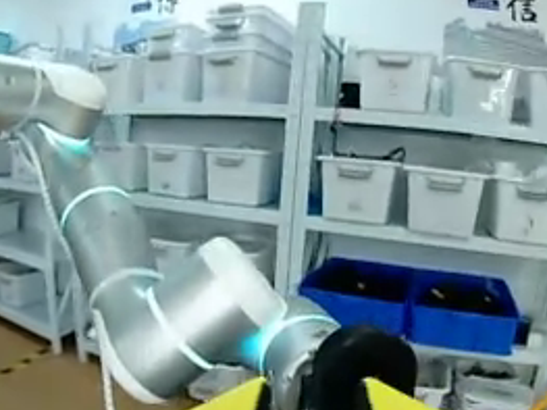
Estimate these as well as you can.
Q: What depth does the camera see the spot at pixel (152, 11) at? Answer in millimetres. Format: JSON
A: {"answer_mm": 2471}
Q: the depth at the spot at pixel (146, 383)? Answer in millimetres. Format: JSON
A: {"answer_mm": 372}
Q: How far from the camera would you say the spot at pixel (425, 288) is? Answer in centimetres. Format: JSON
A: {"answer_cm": 182.2}
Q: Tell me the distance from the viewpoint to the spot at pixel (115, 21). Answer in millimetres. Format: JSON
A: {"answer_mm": 2573}
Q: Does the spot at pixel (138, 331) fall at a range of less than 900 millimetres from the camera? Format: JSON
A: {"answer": true}
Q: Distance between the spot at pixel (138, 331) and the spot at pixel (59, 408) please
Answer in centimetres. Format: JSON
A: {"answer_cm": 180.3}
